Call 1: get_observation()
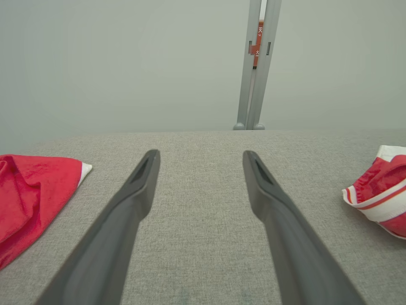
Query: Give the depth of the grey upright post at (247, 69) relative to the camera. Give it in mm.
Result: 623 mm
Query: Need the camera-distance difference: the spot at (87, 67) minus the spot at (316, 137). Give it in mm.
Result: 199 mm
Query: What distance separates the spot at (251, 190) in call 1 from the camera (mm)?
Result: 90 mm
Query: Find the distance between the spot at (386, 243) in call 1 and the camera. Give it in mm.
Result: 203 mm
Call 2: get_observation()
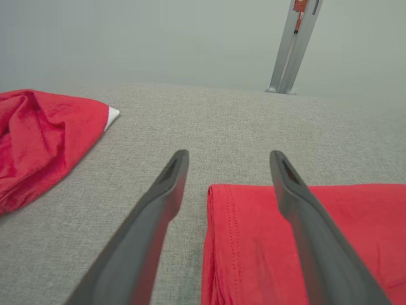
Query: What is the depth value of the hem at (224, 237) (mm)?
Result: 154 mm
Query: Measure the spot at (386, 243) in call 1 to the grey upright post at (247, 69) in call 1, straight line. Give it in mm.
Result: 544 mm
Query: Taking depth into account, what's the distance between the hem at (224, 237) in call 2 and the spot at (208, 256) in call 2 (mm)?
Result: 18 mm
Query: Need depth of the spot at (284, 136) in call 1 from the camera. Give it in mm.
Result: 393 mm
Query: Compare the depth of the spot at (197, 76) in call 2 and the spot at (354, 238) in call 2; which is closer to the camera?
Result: The spot at (354, 238) in call 2
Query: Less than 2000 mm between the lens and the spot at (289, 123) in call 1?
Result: Yes
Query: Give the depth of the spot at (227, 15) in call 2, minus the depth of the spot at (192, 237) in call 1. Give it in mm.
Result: 330 mm
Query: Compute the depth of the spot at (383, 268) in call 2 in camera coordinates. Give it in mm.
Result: 142 mm
